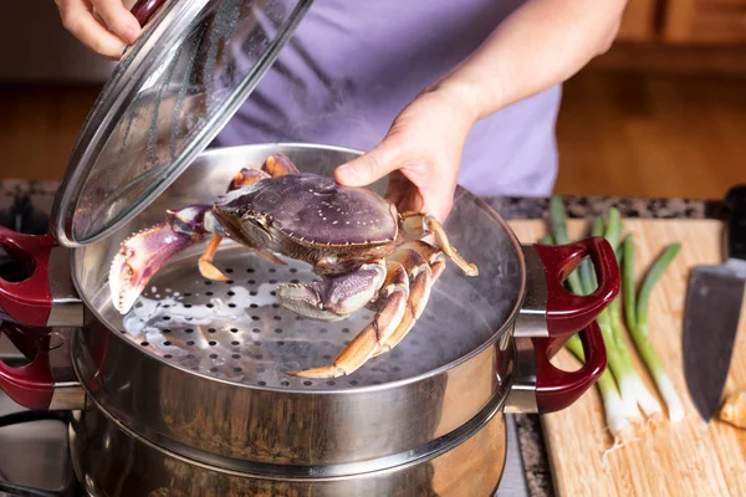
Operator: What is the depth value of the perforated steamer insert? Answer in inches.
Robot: 47.4 inches or so.
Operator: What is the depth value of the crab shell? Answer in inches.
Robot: 43.8 inches or so.
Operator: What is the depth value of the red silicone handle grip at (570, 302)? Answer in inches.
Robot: 44.3 inches or so.
